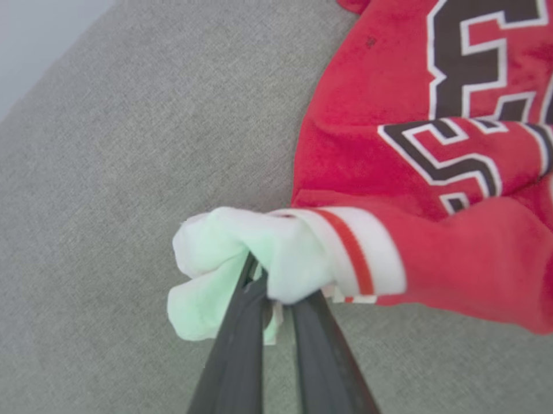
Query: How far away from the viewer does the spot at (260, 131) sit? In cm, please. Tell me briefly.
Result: The spot at (260, 131) sits 17.9 centimeters from the camera.
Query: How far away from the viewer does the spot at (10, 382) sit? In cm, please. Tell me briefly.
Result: The spot at (10, 382) sits 20.3 centimeters from the camera.
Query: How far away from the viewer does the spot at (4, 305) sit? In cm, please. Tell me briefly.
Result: The spot at (4, 305) sits 21.4 centimeters from the camera.
